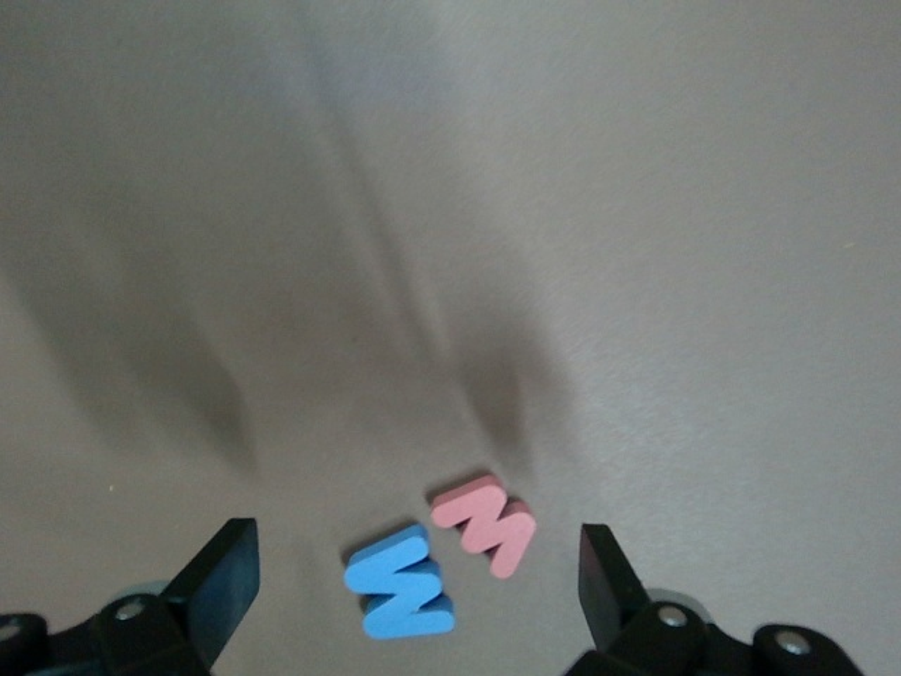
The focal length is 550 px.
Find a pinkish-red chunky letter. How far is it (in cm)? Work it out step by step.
Position in the image: (486, 523)
Edge pixels: (451, 488), (524, 551)
Size in the image = √((524 - 451)² + (551 - 488)²) = 96 px
Real size ≈ 3.3 cm
Depth = focal length × real size / size in the image = 550 × 3.3 / 96 = 18.9 cm
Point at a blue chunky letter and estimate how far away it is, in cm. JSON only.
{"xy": [401, 602], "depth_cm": 18.4}
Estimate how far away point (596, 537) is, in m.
0.14
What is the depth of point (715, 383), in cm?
17.9
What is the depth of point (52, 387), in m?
0.18
